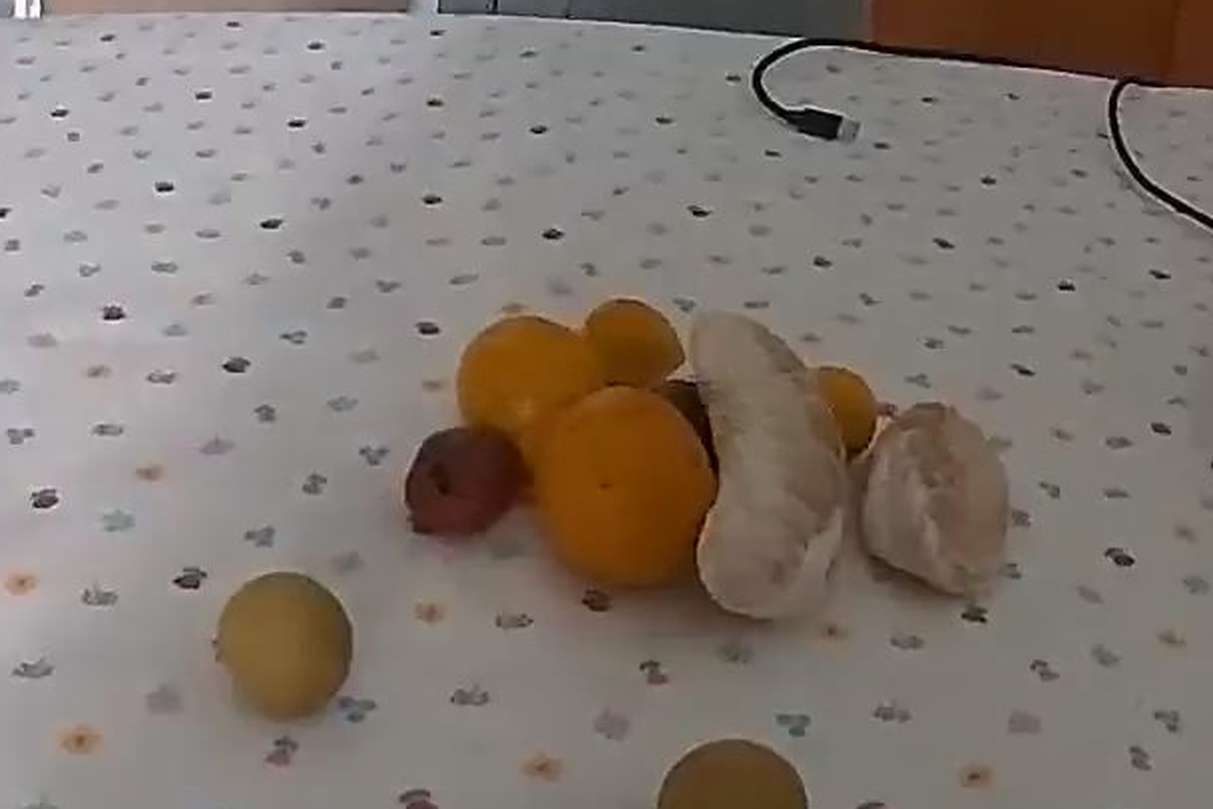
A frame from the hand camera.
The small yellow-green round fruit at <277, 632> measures 1.0 inches across.
